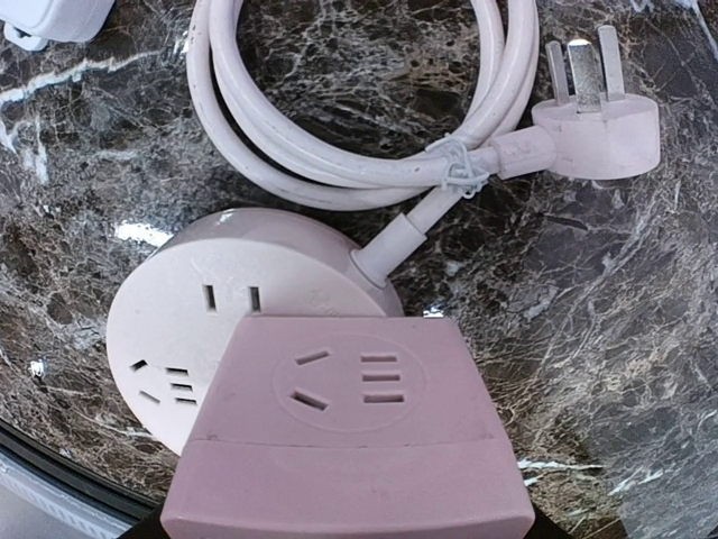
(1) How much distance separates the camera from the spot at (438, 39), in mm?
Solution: 96 millimetres
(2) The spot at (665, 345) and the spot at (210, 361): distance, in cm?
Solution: 18.7 centimetres
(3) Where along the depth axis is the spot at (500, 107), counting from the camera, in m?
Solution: 0.089 metres
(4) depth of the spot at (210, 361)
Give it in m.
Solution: 0.105 metres
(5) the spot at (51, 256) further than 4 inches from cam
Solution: yep
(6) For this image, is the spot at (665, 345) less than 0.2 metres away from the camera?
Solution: yep
